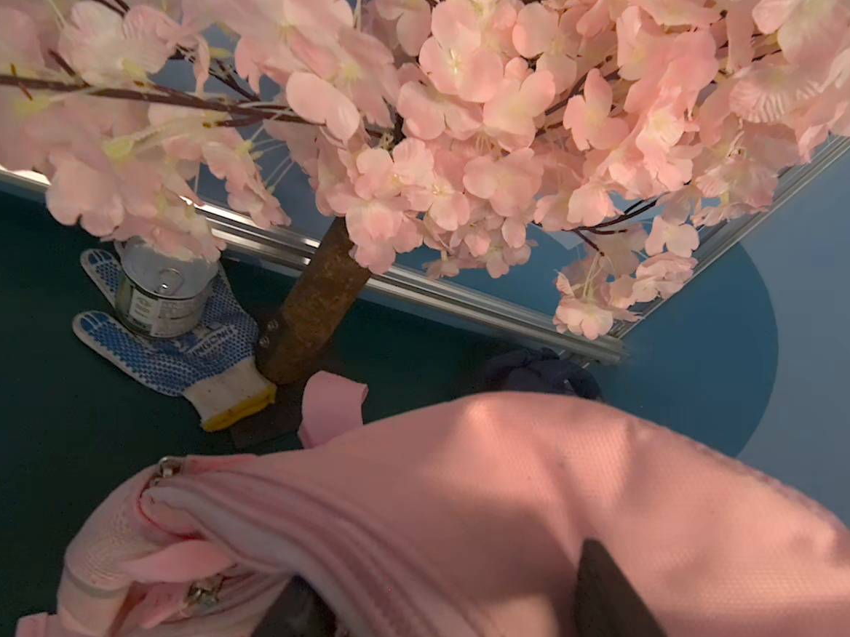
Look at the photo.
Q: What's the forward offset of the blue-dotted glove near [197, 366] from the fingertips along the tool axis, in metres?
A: 0.282 m ahead.
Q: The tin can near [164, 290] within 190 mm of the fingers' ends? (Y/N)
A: N.
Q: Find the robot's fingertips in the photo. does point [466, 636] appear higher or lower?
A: In the photo, point [466, 636] appears lower than the robot's fingertips.
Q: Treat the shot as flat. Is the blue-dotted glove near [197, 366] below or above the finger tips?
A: In the shot, the blue-dotted glove near [197, 366] is above the finger tips.
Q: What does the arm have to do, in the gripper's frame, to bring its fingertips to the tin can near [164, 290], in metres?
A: Measured from the fingertips in the gripper frame, the tin can near [164, 290] lies 0.240 m left, 0.114 m down and 0.288 m forward.
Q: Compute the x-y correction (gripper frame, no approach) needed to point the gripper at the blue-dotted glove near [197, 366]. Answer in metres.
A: The gripper should go 0.226 m left and 0.183 m down.
